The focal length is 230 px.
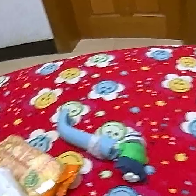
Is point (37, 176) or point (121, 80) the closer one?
point (37, 176)

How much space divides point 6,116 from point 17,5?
1461 mm

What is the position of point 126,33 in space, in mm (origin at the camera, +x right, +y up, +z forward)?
(220, 492, 1661)

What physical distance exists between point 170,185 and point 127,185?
34 millimetres

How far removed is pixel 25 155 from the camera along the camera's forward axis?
181 mm

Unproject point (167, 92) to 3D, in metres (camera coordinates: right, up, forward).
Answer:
(0.079, 0.009, 0.252)

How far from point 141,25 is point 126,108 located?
1491 mm

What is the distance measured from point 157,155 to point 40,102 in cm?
15.3

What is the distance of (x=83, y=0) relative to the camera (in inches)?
62.13

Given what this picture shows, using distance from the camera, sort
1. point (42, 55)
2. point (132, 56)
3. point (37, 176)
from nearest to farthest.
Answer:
point (37, 176) → point (132, 56) → point (42, 55)

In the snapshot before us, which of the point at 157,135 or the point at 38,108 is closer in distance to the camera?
the point at 157,135

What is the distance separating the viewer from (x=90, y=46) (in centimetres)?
168.0

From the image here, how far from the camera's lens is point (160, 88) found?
26.0cm

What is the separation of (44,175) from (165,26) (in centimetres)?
159.7

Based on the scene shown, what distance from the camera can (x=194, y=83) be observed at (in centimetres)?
26.0

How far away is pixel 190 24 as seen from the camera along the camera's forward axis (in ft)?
4.29

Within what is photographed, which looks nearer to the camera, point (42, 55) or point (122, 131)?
point (122, 131)

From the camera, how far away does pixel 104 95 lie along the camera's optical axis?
261mm

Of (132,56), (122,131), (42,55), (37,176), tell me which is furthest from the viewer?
(42,55)

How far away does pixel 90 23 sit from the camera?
167.6 cm

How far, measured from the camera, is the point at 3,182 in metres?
0.14

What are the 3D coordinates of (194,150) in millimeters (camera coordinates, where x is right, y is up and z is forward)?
(85, -41, 183)

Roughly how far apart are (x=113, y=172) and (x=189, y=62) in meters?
0.20
